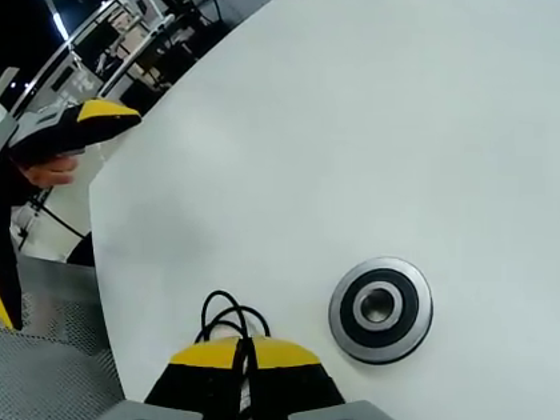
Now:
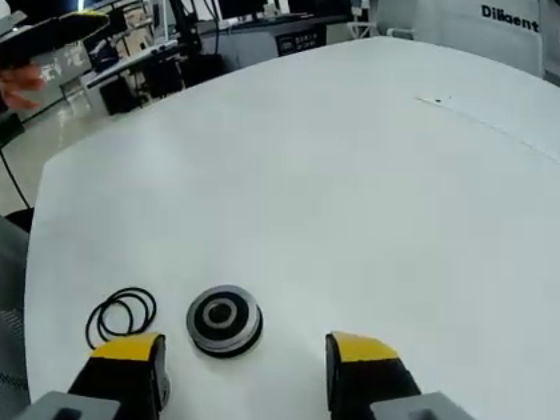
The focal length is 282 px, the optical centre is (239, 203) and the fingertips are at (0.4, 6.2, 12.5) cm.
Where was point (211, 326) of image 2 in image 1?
[370, 328]
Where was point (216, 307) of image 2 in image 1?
[369, 297]
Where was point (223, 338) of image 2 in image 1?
[391, 341]
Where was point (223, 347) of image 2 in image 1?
[393, 354]
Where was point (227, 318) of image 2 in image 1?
[390, 311]
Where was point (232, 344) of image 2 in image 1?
[406, 347]
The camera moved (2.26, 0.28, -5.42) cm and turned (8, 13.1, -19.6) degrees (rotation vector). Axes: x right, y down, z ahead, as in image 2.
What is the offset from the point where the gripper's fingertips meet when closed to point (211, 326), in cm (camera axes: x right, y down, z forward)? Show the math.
Match in image 1: (370, 328)
Lens distortion: too large to triangulate
Depth ≈ 14.0 cm
Right of the camera ≈ -1.5 cm
Down from the camera ≈ 6.5 cm
From the fingertips = (right, down, depth) - fingertips = (-1.5, 6.5, 14.0) - (0.4, 6.2, 12.5) = (-1.9, 0.3, 1.5) cm
Between the fingers? maybe
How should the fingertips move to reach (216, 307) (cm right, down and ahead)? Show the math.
Match in image 1: (369, 297)
Lens distortion: too large to triangulate
Depth ≈ 14.9 cm
Right of the camera ≈ -1.2 cm
Down from the camera ≈ 5.8 cm
From the fingertips = (right, down, depth) - fingertips = (-1.2, 5.8, 14.9) - (0.4, 6.2, 12.5) = (-1.6, -0.4, 2.4) cm
Between the fingers? no
